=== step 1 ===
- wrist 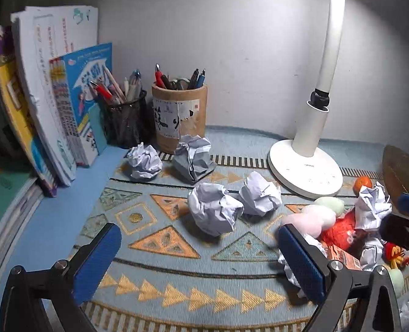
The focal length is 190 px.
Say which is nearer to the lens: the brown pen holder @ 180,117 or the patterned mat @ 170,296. Going with the patterned mat.
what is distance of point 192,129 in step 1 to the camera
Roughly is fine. About 0.31 m.
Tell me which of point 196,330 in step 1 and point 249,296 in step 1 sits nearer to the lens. Point 196,330 in step 1 is nearer.
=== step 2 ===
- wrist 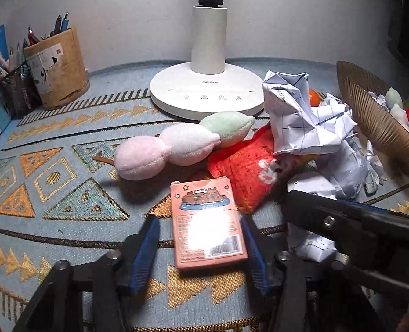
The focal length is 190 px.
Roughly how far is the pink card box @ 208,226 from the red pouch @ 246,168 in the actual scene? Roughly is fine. About 0.05 m apart.
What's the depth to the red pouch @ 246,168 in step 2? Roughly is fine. The camera is 0.13 m from the red pouch @ 246,168 in step 2.
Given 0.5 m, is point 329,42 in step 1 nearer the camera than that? Yes.
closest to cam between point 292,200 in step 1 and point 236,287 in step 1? Going with point 236,287 in step 1.
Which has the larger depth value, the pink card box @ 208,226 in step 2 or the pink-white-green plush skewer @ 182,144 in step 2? The pink-white-green plush skewer is farther.
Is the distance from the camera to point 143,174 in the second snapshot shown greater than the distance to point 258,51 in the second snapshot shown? No.
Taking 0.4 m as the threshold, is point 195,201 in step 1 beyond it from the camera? No.
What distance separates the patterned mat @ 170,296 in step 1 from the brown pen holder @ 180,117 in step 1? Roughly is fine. Somewhere around 0.25 m.
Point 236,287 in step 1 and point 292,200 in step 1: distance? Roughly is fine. Roughly 0.16 m.
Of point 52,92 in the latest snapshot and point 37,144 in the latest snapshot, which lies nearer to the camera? point 37,144 in the latest snapshot
